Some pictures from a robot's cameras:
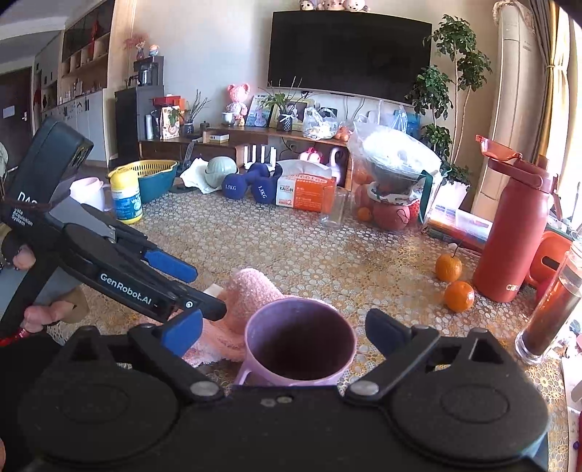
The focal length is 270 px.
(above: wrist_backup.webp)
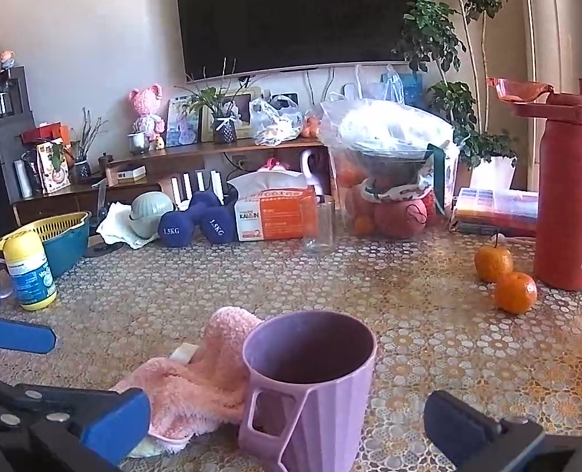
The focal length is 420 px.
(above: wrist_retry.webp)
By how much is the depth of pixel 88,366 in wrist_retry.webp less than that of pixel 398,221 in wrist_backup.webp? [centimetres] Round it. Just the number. 14
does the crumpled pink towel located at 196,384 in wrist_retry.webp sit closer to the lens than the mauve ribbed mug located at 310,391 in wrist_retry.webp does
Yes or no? no
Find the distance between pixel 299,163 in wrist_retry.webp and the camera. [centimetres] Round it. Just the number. 195
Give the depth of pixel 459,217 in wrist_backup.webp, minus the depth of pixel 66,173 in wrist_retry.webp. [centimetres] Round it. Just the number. -184
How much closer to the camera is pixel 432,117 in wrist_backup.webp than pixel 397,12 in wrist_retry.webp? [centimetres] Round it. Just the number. 24
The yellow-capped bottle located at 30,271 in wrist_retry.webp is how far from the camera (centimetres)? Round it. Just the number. 52
